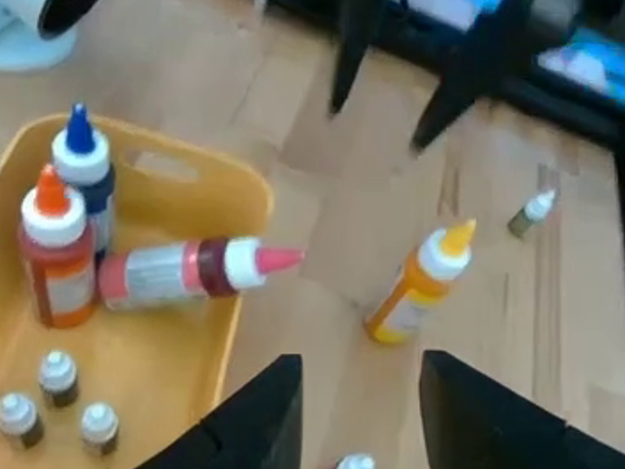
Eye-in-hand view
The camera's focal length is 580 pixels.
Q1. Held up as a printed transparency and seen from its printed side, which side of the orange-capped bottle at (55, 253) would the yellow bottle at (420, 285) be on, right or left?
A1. right

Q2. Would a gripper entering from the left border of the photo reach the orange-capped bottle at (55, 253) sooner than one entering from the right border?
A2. yes

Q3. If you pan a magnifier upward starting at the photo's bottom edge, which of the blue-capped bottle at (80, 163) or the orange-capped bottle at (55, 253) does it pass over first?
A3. the orange-capped bottle

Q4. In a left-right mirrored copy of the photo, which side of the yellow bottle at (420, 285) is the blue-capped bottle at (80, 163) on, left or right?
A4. right

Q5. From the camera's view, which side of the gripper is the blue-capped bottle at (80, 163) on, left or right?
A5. left

